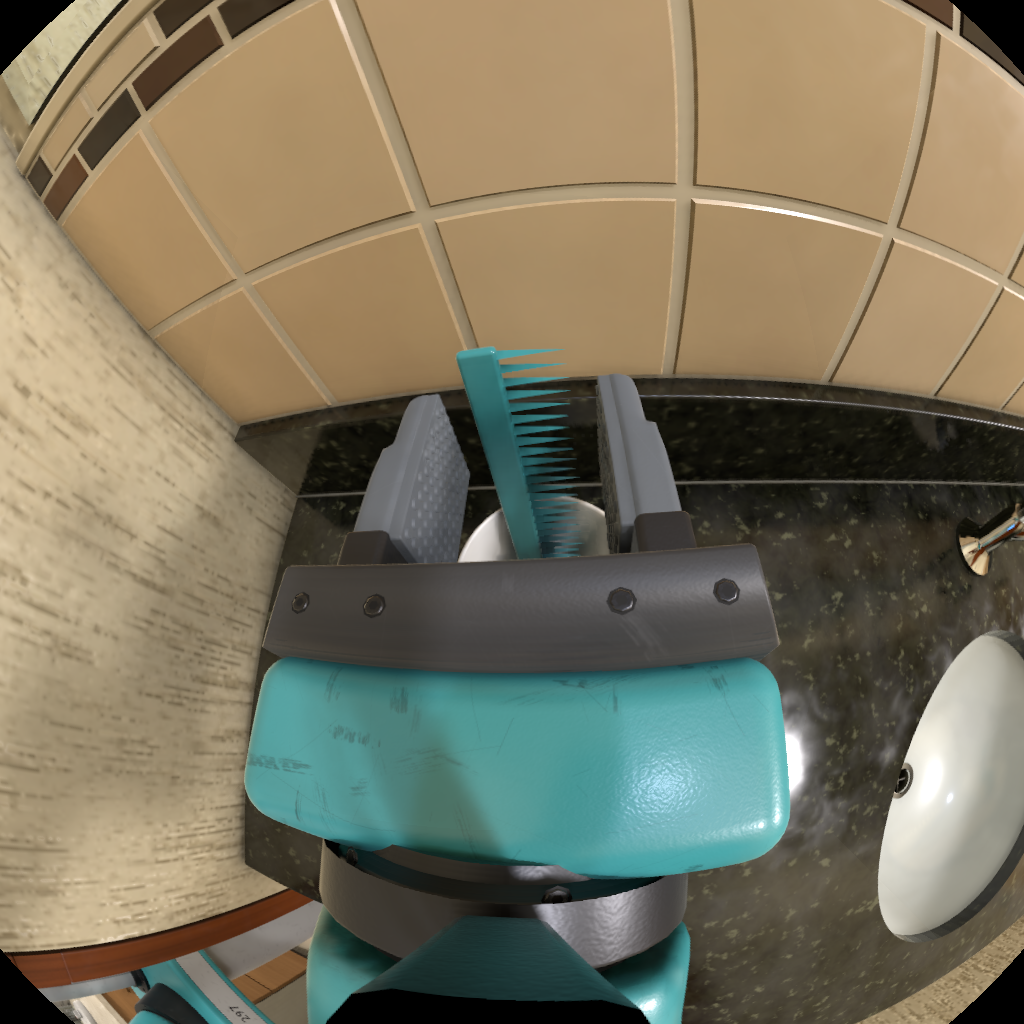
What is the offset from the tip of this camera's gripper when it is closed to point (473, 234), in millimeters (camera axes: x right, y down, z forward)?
(-20, -84, 7)

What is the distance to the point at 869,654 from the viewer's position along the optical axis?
186mm

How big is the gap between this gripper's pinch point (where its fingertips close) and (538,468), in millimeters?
22

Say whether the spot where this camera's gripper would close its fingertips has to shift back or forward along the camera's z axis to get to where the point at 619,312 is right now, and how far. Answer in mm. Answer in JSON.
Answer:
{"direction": "forward", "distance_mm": 37}

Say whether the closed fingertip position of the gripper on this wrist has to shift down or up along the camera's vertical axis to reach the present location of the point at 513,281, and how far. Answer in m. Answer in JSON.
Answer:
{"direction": "up", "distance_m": 0.073}

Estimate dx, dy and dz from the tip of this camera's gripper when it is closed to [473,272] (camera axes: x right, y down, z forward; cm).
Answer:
(-2.1, -7.6, 2.4)

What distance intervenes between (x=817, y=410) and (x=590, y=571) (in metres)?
0.212

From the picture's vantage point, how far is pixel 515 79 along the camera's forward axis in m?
0.076

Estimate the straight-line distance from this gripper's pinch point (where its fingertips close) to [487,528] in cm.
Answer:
5.8

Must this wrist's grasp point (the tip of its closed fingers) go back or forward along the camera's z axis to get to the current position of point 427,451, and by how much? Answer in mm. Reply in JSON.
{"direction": "back", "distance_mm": 24}

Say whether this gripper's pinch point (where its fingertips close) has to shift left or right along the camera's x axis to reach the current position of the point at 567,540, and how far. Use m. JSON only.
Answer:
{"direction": "right", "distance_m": 0.023}

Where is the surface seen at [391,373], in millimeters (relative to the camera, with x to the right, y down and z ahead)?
(-67, -78, 212)

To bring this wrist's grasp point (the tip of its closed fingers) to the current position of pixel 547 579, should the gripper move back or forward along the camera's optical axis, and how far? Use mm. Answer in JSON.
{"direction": "back", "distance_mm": 62}

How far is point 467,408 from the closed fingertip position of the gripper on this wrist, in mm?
99

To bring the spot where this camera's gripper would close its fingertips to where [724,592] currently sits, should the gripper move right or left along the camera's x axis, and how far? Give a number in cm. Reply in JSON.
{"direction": "right", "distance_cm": 3.0}

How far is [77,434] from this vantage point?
0.128 m

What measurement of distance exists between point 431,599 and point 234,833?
341 millimetres

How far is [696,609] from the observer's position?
58mm

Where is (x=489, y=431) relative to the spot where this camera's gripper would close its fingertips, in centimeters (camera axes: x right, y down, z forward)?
(-1.2, 0.0, 0.2)

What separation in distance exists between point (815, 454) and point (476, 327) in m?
0.231
